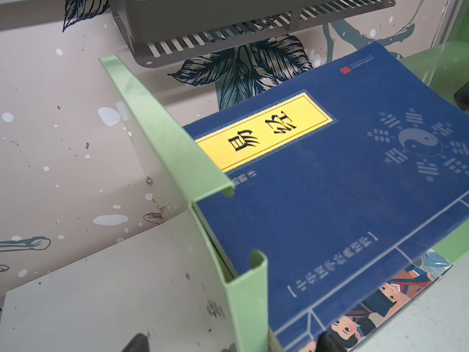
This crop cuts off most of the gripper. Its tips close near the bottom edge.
In the left-right direction, how far is the cartoon book at (386, 295) from the fingers? Round it. Say it as you would aloud.
Answer:
Right by sixteen centimetres
The cartoon book at (386, 295) — depth? Round it. Say it as you would aloud.
Answer:
Twenty-five centimetres
